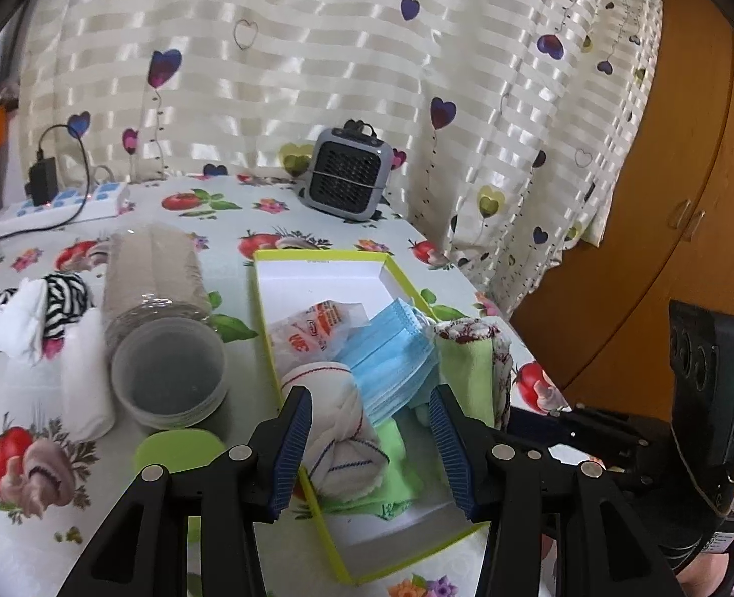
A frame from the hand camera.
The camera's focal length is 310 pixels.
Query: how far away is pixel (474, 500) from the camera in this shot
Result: 2.4 inches
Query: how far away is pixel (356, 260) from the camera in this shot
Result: 13.4 inches
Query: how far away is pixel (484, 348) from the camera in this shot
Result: 6.2 inches
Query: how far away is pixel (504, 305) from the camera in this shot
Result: 37.6 inches
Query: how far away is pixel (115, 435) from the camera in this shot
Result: 5.5 inches
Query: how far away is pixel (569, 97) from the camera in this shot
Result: 22.2 inches
